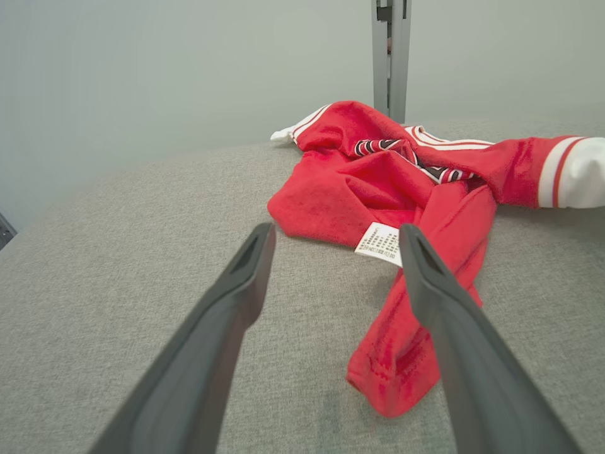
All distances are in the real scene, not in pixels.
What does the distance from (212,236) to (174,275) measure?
0.147ft

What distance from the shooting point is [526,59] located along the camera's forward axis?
0.624m

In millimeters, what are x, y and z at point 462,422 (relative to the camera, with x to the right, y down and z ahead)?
(33, 40, 61)

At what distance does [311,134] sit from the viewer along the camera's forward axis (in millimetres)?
347

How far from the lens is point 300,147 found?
0.353 metres

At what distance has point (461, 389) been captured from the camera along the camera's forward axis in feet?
0.199

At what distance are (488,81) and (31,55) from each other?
37.41 inches

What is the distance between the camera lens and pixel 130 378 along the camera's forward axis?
18.8 centimetres

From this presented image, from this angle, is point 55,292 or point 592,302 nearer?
point 592,302

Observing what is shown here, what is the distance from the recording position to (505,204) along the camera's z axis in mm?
236

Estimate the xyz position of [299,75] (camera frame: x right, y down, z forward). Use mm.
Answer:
(-5, -317, 635)

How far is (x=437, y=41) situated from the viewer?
0.602m

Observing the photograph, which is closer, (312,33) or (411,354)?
(411,354)

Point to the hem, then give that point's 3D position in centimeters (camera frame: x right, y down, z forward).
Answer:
(390, 371), at (3.7, 6.1, 12.8)

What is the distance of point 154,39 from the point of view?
590 millimetres

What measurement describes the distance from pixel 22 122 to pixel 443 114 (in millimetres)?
938

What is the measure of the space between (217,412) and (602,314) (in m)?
0.215

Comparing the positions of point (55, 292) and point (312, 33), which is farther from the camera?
point (312, 33)
